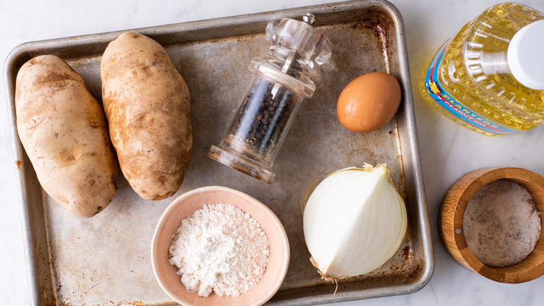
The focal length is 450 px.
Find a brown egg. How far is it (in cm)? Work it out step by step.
Location: (369, 102)
Endpoints: (341, 123), (396, 80)
Size in the image = √((396 − 341)² + (123 − 80)²) = 70 px
True size ≈ 5.6 cm
Depth = focal length × true size / size in the image = 450 × 5.6 / 70 = 36.0 cm
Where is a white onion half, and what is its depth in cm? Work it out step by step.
Location: (353, 221)
Endpoints: (326, 277), (384, 164)
Size in the image = √((384 − 326)² + (277 − 164)²) = 127 px
True size ≈ 10.0 cm
Depth = focal length × true size / size in the image = 450 × 10.0 / 127 = 35.4 cm
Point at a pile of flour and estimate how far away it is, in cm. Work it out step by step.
Location: (220, 251)
Endpoints: (169, 249), (268, 251)
Size in the image = √((268 − 169)² + (251 − 249)²) = 99 px
True size ≈ 8.1 cm
Depth = focal length × true size / size in the image = 450 × 8.1 / 99 = 36.8 cm
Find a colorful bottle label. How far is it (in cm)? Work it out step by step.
Location: (453, 103)
Endpoints: (429, 66), (493, 133)
Size in the image = √((493 − 429)² + (133 − 66)²) = 93 px
True size ≈ 7.7 cm
Depth = focal length × true size / size in the image = 450 × 7.7 / 93 = 37.3 cm
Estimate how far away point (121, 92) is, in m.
0.342
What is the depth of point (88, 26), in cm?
40.8
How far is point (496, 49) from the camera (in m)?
0.322
